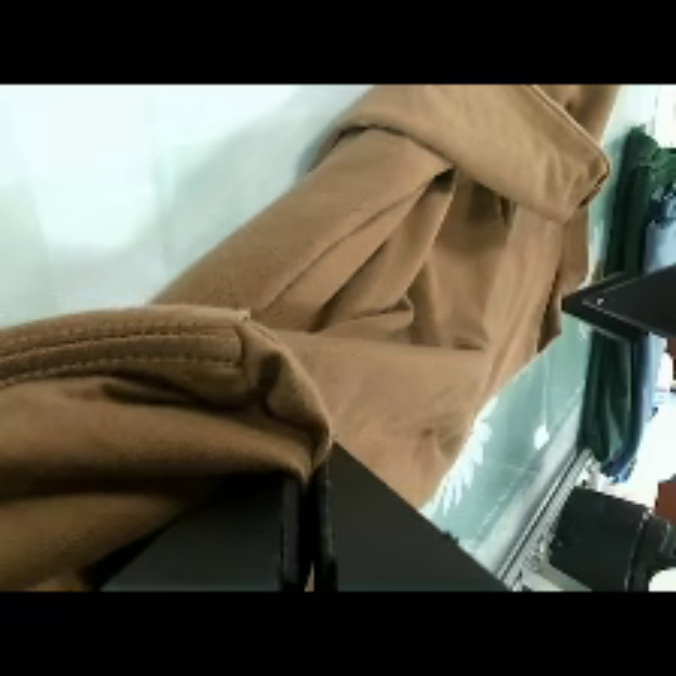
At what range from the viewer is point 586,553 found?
0.711 m

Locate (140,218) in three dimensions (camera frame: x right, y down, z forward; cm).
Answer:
(-5.2, -3.9, 21.6)

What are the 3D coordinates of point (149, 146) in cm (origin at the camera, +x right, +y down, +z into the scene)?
(-4.9, -6.0, 21.4)

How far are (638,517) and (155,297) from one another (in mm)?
632

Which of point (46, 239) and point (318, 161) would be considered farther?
point (318, 161)

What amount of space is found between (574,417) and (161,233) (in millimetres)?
606

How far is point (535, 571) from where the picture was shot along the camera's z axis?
27.65 inches

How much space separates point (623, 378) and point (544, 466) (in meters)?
0.143

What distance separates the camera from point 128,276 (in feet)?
0.709

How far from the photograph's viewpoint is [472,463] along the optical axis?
511 mm

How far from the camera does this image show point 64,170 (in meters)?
0.192

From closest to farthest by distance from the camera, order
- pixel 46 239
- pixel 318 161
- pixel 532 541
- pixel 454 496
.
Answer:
pixel 46 239 → pixel 318 161 → pixel 454 496 → pixel 532 541

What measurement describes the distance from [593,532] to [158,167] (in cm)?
63.5

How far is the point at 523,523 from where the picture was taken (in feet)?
2.135

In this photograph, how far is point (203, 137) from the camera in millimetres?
232

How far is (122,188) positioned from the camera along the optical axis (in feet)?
0.685

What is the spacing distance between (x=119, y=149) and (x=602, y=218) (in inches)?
22.53

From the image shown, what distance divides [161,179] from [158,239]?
18 mm

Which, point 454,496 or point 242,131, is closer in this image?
point 242,131

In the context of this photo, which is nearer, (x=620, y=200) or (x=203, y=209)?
(x=203, y=209)

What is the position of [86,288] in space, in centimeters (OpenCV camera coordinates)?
(-6.5, -1.7, 20.4)

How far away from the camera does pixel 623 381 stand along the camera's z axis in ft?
2.416

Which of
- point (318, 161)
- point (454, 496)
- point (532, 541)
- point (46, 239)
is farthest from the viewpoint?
point (532, 541)
